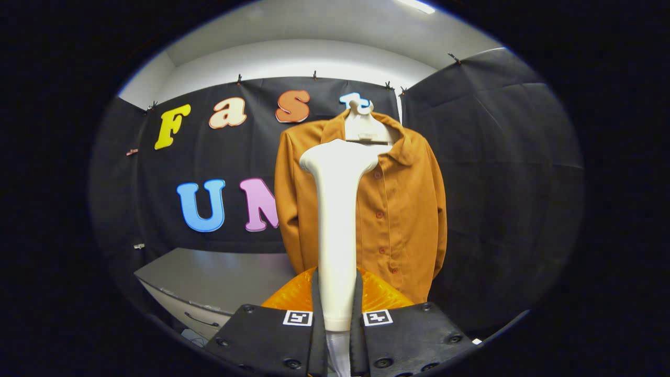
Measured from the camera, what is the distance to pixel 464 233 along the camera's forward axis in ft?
2.215

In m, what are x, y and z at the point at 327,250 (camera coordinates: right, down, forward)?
(-0.008, 0.046, 0.120)

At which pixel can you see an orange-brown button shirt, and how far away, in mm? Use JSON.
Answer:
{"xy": [403, 204], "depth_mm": 400}

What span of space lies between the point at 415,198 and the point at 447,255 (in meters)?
0.653

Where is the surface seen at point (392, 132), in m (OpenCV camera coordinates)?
(0.145, -0.195, 0.417)

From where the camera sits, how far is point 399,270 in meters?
0.396

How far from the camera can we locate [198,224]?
0.684 m

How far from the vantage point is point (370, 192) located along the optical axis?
38.2cm

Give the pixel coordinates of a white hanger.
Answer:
[366, 128]

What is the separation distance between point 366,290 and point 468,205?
846mm

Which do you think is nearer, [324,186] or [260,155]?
[324,186]

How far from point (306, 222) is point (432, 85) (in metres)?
1.205

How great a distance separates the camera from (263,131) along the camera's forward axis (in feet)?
2.682

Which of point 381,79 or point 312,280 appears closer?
point 312,280

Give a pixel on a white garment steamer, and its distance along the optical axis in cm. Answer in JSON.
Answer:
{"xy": [335, 209], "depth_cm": 13.2}

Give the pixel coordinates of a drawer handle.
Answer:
(201,320)

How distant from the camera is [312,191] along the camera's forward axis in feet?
1.189

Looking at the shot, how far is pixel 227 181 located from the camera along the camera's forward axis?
2.481 ft

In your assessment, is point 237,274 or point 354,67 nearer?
point 237,274

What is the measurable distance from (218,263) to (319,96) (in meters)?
1.116

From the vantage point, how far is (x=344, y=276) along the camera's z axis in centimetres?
10.8
